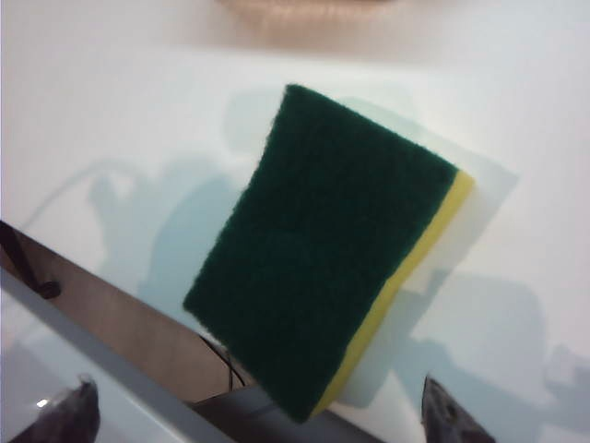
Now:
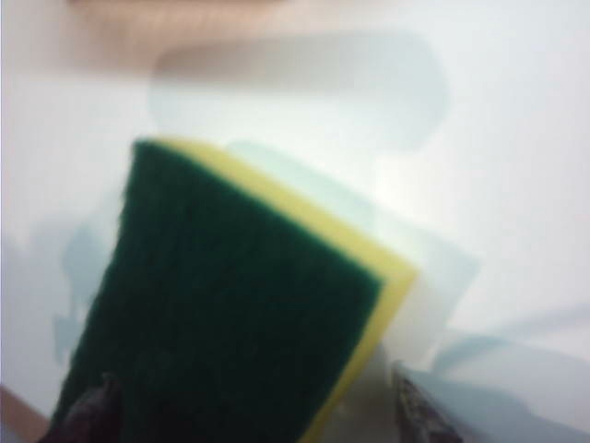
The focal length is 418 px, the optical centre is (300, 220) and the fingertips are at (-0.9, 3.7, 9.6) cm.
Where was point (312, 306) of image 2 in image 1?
[406, 187]
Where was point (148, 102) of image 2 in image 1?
[274, 70]
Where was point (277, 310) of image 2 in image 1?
[379, 192]
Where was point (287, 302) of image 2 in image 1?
[387, 186]
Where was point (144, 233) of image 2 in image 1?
[285, 147]
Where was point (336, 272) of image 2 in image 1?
[425, 163]
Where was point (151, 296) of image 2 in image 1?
[285, 190]
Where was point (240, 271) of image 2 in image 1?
[354, 169]
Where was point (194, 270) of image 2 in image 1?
[320, 171]
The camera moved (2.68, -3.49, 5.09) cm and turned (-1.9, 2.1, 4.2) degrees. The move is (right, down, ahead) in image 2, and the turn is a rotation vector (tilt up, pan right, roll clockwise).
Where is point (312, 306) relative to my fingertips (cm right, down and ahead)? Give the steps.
In image 1: (406, 187)
Lens distortion: small
With the camera's turn undone = (406, 187) rotated by (1.9, -2.1, -4.2) degrees = (387, 166)
Parallax in y = 166 - 306 = -140 px
Pixels from centre = 166 - 220 = -54 px
Depth = (focal length * move down - pixels from centre * move ahead) / parallax = (418 * (-3.49) - (-54) * 5.09) / (-140) = (-1458.82 - (-274.86)) / (-140) = -1183.96 / (-140) = 8.5 cm
Right of the camera = (x - centre x) * depth / focal length = (312 - 300) * 8.5 / 418 = 0.2 cm
Down from the camera = (y - centre y) * depth / focal length = (306 - 220) * 8.5 / 418 = 1.7 cm
Offset = (right, down, depth) - fingertips = (0.2, 1.7, 8.5) - (-0.9, 3.7, 9.6) = (1.1, -2.0, -1.1) cm
Between the fingers? no
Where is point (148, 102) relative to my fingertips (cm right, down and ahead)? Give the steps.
In image 1: (274, 70)
Lens distortion: small
With the camera's turn undone = (274, 70) rotated by (1.9, -2.1, -4.2) degrees = (247, 57)
Parallax in x = 247 - 148 = 99 px
Pixels from centre = 247 - 300 = -53 px
Depth = (focal length * move right - pixels from centre * move ahead) / parallax = (418 * 2.68 - (-53) * 5.09) / 99 = (1120.24 - (-269.77)) / 99 = 1390.01 / 99 = 14.0 cm
Right of the camera = (x - centre x) * depth / focal length = (148 - 300) * 14.0 / 418 = -5.1 cm
Down from the camera = (y - centre y) * depth / focal length = (102 - 220) * 14.0 / 418 = -4.0 cm
Offset = (right, down, depth) - fingertips = (-5.1, -4.0, 14.0) - (-0.9, 3.7, 9.6) = (-4.2, -7.7, 4.4) cm
Between the fingers? no
